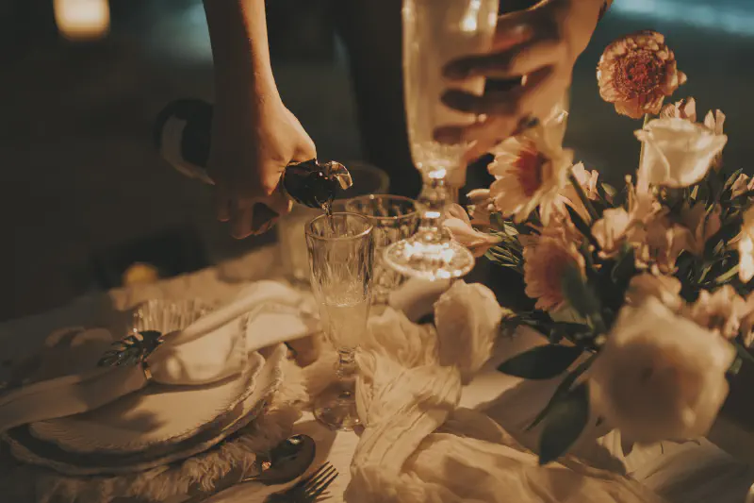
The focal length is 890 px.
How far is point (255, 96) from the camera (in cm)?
80.2
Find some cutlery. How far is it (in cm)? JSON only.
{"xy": [275, 465], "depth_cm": 70.2}
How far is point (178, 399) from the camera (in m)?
0.759
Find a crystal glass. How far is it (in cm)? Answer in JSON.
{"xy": [340, 303], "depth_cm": 78.6}
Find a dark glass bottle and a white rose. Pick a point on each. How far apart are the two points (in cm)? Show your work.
Dark glass bottle: at (196, 142), depth ~ 84.2 cm
White rose: at (661, 376), depth ~ 52.9 cm
Gap in the image plane ~ 38.3 cm
Depth gap = 84.2 - 52.9 = 31.3 cm
Total distance = sqrt(gap in the image plane**2 + depth gap**2) = sqrt(38.3**2 + 31.3**2) = 49.5 cm
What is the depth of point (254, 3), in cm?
80.2
